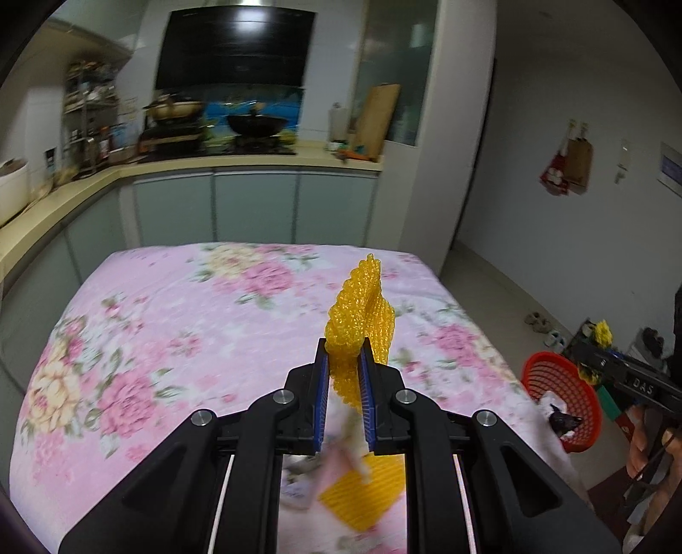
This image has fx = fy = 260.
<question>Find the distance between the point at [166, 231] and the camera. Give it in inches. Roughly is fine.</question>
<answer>37 in</answer>
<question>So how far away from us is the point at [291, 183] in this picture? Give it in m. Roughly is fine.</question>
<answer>1.05 m</answer>
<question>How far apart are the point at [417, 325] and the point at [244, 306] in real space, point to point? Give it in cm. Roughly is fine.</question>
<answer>24 cm</answer>
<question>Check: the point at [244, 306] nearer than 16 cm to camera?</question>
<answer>No</answer>
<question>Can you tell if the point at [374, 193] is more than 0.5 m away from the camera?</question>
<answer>Yes</answer>
